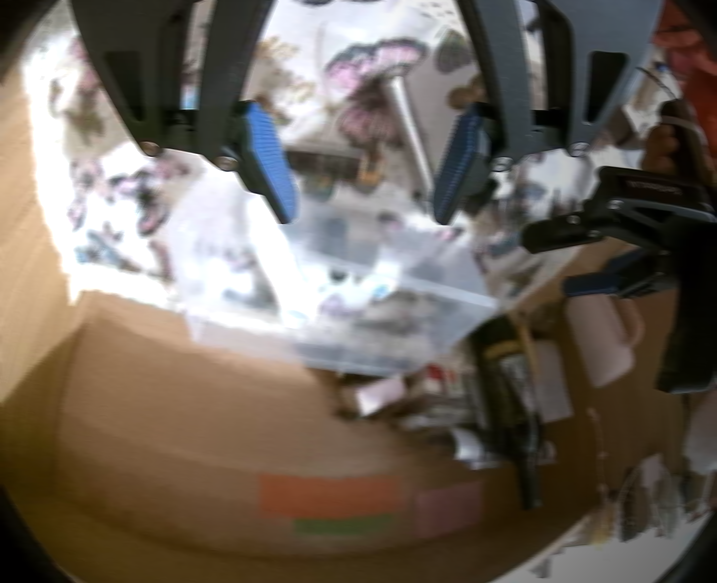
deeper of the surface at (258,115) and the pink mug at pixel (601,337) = pink mug at pixel (601,337)
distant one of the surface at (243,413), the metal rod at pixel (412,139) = surface at (243,413)
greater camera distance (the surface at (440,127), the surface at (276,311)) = surface at (276,311)
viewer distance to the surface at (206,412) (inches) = 12
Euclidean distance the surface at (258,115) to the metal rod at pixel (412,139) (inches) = 5
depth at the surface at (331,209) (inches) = 8
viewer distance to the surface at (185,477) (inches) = 9
